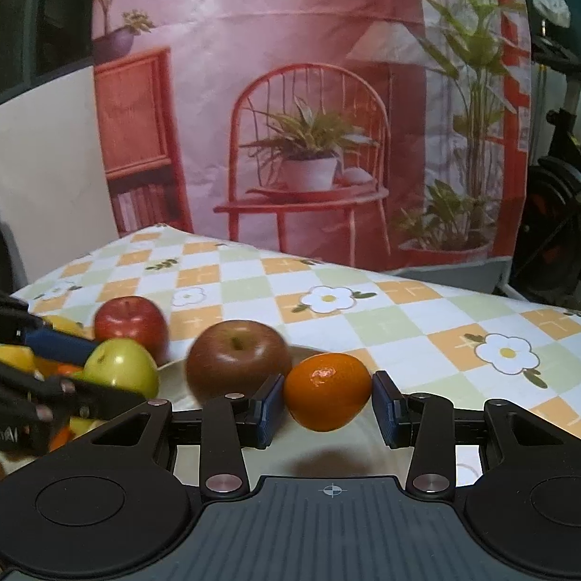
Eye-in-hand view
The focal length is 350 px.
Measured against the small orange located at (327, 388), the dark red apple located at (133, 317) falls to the left in the image.
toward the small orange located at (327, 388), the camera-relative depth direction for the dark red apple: closer
